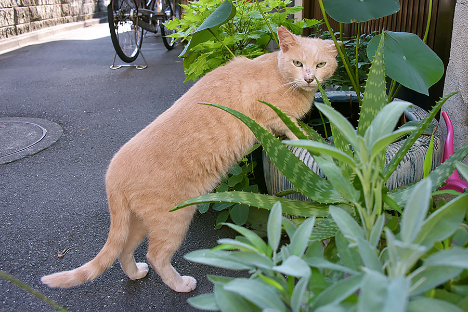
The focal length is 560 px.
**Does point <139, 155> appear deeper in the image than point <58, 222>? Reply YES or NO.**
NO.

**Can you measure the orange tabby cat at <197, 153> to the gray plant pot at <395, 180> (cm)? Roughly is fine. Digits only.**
35

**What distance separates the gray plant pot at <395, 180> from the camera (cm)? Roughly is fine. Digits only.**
89

